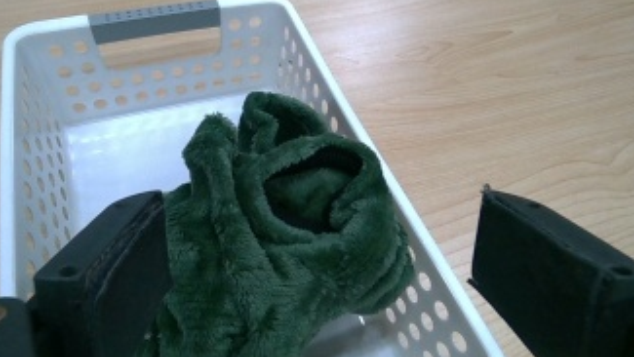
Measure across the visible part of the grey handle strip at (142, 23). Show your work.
Actual size: about 7.8 cm
Edges: (92, 30), (219, 13)
Size in the image = sqrt((219 - 92)^2 + (30 - 13)^2) = 128 px
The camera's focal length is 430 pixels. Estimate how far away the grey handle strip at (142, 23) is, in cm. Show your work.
Distance = focal length * actual size / size in the image = 430 * 7.8 / 128 = 26.2 cm
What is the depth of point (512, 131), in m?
0.331
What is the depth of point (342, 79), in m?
0.349
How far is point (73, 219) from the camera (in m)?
0.254
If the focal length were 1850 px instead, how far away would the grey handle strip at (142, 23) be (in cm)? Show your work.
Distance = focal length * actual size / size in the image = 1850 * 7.8 / 128 = 112.7 cm
